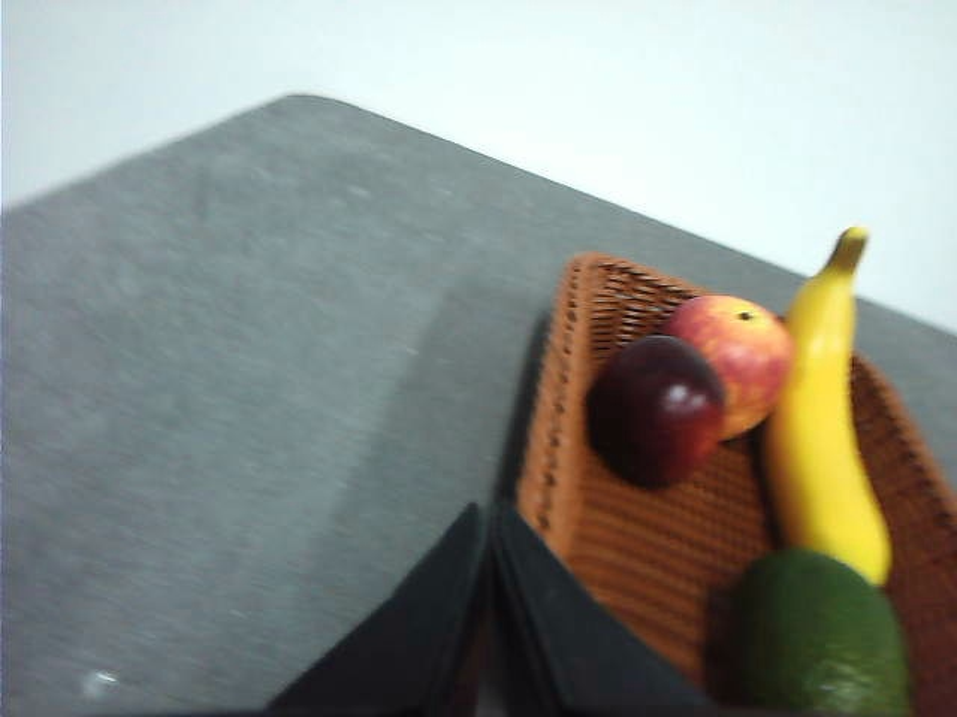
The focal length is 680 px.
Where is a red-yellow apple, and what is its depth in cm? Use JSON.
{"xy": [736, 350], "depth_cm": 33.5}
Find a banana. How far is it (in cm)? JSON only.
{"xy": [821, 432], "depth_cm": 33.4}
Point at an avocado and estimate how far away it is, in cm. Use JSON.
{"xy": [815, 635], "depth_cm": 21.4}
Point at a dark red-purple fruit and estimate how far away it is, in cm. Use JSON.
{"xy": [660, 407], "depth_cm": 29.5}
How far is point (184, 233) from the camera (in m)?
0.387
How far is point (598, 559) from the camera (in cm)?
27.7
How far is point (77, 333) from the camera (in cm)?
29.3
